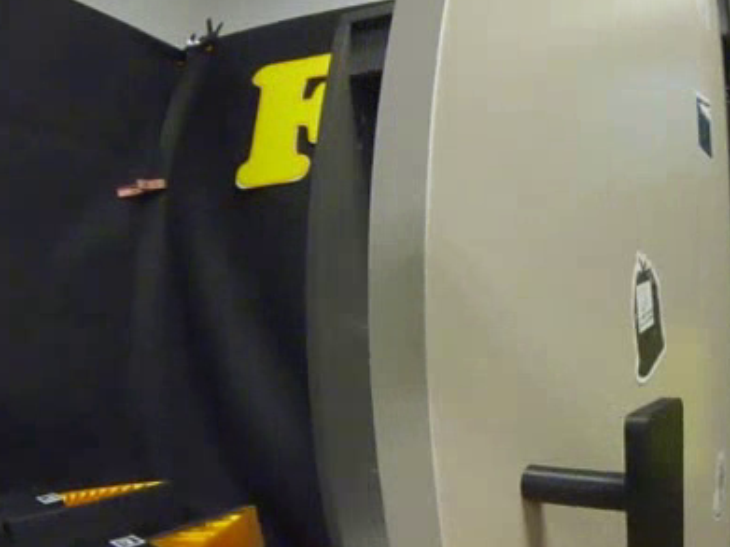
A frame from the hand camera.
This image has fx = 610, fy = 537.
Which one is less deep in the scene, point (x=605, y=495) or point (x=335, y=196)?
point (x=605, y=495)
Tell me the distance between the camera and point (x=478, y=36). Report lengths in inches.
approx. 5.0 inches
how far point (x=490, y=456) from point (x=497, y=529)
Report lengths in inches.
approx. 0.7 inches
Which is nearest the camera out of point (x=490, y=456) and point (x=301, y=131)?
point (x=490, y=456)
